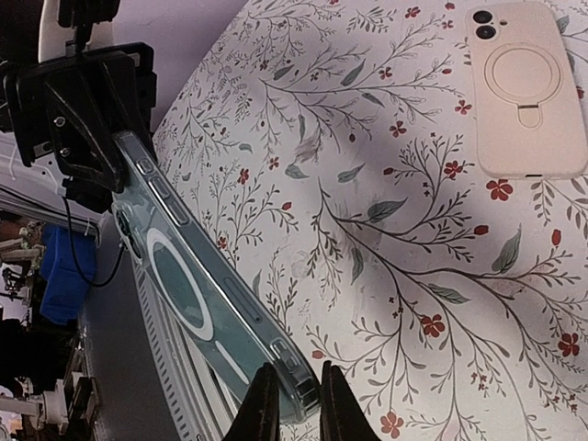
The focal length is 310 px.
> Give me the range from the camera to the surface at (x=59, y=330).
Looks like 2519 millimetres.
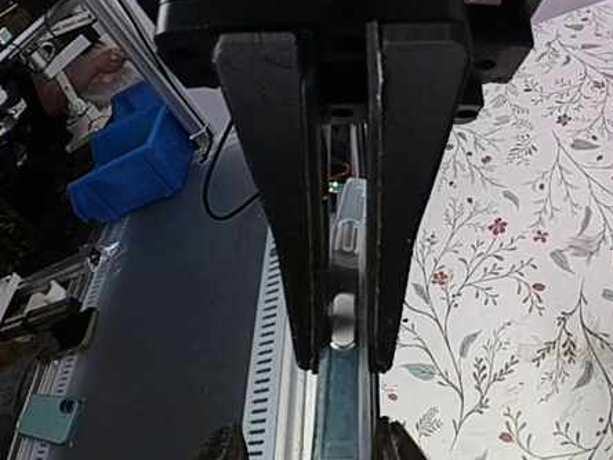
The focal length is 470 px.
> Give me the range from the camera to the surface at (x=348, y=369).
Looks like 100 millimetres.
